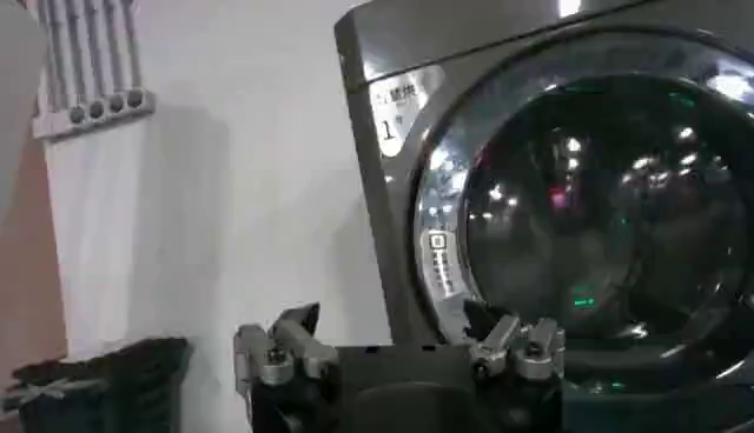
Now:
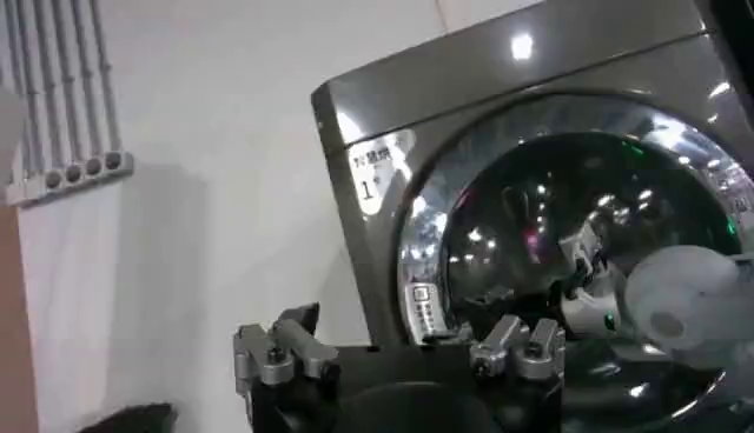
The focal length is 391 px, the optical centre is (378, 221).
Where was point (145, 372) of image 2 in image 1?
[164, 308]
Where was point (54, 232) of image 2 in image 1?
[79, 168]
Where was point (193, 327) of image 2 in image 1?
[210, 269]
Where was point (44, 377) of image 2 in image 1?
[72, 305]
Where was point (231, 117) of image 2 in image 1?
[253, 58]
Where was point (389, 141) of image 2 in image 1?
[415, 78]
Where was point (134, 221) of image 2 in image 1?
[155, 161]
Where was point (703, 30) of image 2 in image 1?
out of view
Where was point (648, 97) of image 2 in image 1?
[715, 37]
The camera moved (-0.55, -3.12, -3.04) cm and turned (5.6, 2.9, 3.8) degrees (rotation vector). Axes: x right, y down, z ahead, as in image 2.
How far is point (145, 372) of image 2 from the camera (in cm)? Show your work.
In image 1: (164, 308)
Lens distortion: small
Corrected for the turn = (164, 308) rotated by (-5.6, -2.9, -3.8) degrees = (139, 368)
Shift in x = 139 - 145 = -6 px, too small to triangulate
Depth by eye: about 157.2 cm
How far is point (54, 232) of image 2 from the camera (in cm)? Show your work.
In image 1: (79, 168)
Lens distortion: small
Corrected for the turn = (79, 168) rotated by (-5.6, -2.9, -3.8) degrees = (47, 226)
Shift in x = 47 - 54 = -7 px, too small to triangulate
Depth by eye: about 170.7 cm
